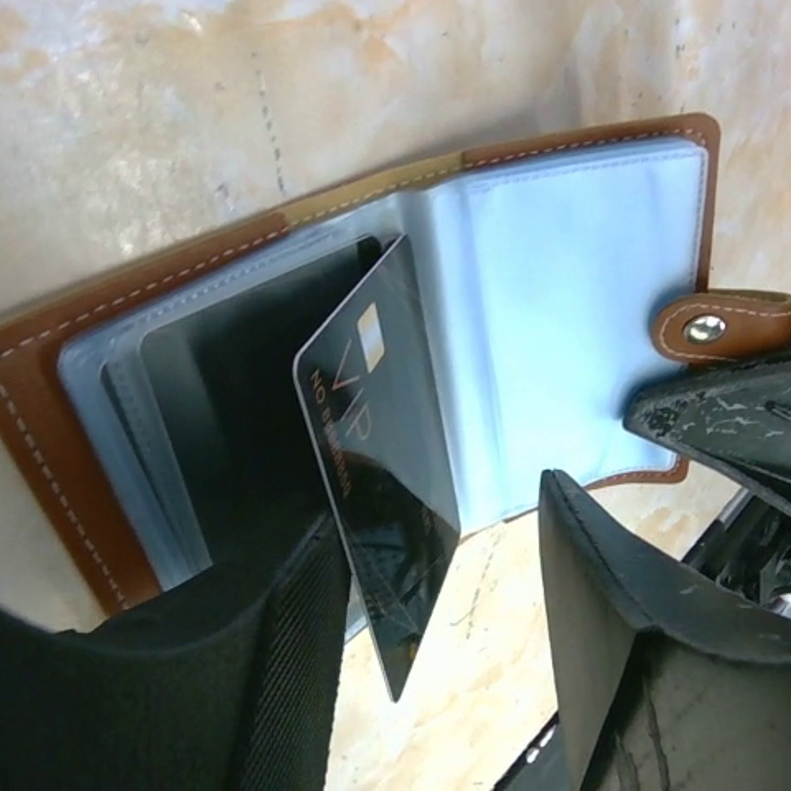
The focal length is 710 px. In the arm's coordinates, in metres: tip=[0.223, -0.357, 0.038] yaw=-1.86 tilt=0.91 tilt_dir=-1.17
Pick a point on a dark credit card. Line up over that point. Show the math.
Dark credit card: pixel (383, 430)
Going straight down, the gripper lands at: (415, 472)
Offset right in the image ≈ -0.011 m
Offset up in the image ≈ 0.013 m
Image right, in the arm's axes = (cos(yaw), sin(yaw)) = (cos(-1.86), sin(-1.86)) = (-0.285, -0.958)
Image up, in the arm's axes = (-sin(yaw), cos(yaw)) = (0.958, -0.285)
Move = offset right × image right + offset up × image up = -0.011 × (-0.285, -0.958) + 0.013 × (0.958, -0.285) = (0.016, 0.007) m
Target = tip + move = (0.223, -0.357) + (0.016, 0.007) = (0.239, -0.350) m
Distance to move = √(0.016² + 0.007²) = 0.017 m
Lined up before moving (within 0.02 m)? 0.017 < 0.02, so yes
